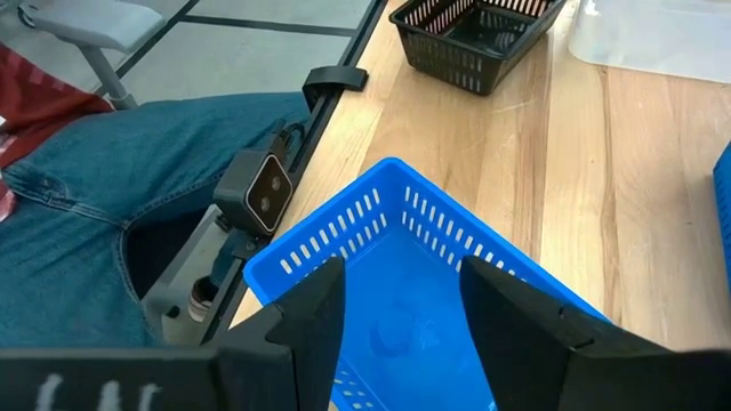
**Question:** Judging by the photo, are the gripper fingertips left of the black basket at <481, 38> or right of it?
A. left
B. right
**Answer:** A

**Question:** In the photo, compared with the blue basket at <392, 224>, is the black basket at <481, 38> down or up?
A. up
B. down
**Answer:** A

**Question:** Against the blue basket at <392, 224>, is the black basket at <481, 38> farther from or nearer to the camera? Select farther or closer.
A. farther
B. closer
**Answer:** A

